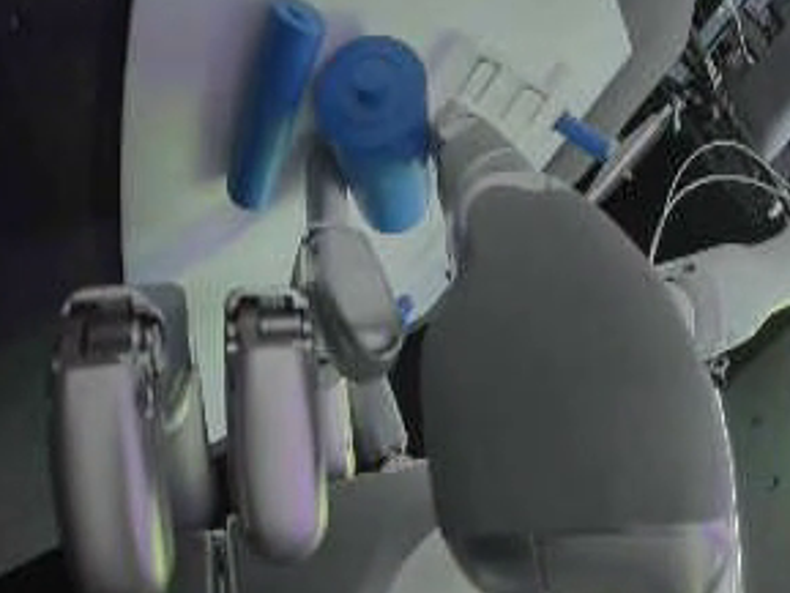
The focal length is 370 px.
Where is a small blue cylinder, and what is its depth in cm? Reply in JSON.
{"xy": [293, 34], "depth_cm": 7.4}
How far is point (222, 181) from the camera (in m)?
0.107
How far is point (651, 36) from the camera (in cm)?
33.8
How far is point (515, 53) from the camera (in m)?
0.175
